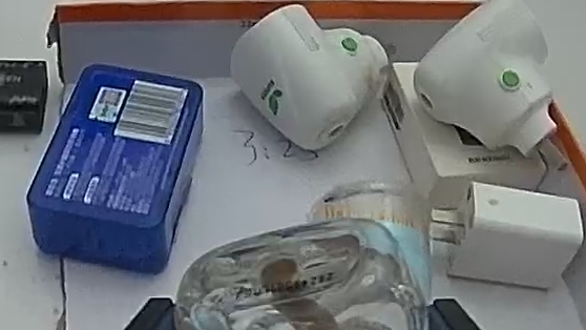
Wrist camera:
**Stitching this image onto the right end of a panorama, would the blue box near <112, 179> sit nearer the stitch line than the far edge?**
yes

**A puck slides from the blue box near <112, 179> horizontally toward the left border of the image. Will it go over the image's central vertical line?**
no

